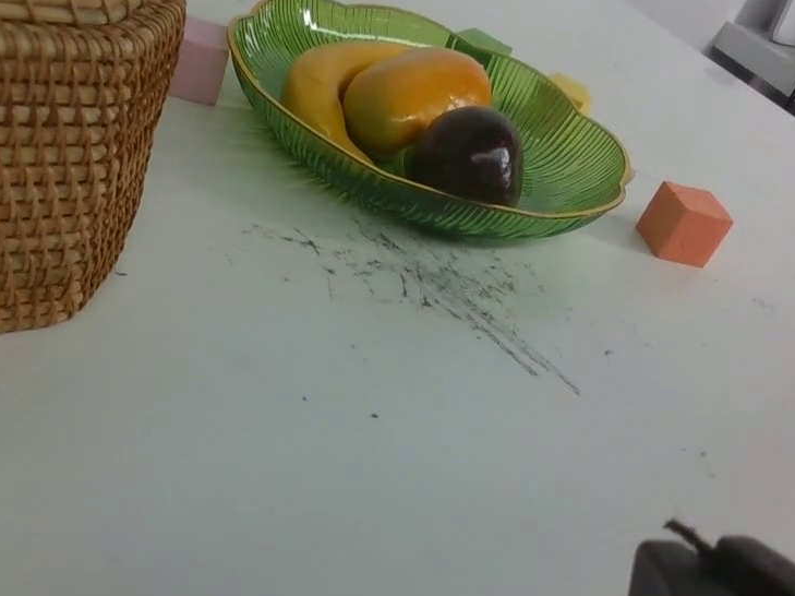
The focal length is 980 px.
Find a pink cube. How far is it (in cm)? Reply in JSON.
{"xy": [202, 63], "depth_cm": 54.2}
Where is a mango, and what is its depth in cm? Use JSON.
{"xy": [429, 80], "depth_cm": 53.9}
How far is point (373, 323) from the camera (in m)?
0.46
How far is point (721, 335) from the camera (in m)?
0.55
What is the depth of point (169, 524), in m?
0.32
